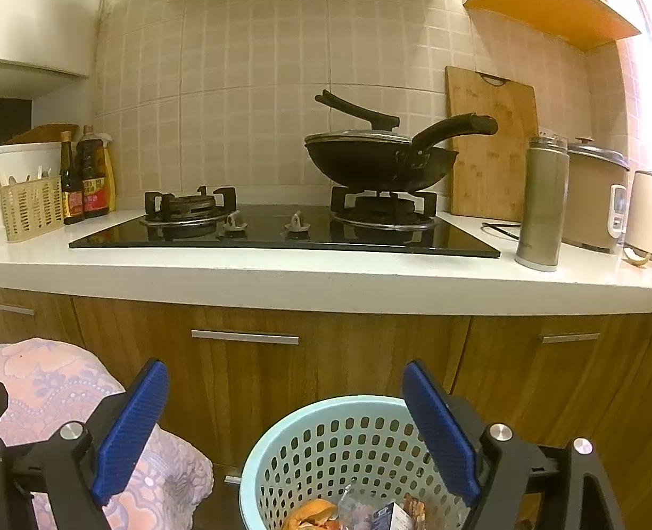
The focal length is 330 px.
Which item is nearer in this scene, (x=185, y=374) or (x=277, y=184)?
(x=185, y=374)

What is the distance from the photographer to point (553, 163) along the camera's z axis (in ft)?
1.160

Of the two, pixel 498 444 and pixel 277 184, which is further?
pixel 277 184

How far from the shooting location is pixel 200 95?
82.5cm

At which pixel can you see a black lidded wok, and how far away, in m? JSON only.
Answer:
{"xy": [378, 157], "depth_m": 0.518}

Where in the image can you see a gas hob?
[279, 231]

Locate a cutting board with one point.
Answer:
(492,141)

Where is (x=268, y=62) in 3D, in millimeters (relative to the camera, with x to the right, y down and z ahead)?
(-147, -582, 799)

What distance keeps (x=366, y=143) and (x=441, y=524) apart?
0.566 meters

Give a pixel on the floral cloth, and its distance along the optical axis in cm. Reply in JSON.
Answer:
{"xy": [40, 391], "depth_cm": 24.9}

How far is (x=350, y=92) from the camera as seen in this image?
829 millimetres

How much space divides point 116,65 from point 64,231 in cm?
61.5

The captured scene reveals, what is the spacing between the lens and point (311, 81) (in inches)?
32.24

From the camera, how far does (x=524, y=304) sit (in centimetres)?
37.3

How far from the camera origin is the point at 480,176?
0.831 m

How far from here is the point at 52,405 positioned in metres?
0.237

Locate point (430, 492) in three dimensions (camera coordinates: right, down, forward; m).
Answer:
(0.153, 0.302, 0.351)

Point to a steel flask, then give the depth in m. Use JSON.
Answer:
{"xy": [543, 202], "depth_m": 0.379}

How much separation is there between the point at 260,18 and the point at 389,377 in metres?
0.977

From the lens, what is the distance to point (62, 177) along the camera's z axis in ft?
2.145

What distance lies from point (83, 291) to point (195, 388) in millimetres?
226

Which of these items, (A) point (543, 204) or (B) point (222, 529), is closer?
(A) point (543, 204)

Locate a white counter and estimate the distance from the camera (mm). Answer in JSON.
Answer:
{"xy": [300, 274], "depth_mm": 367}
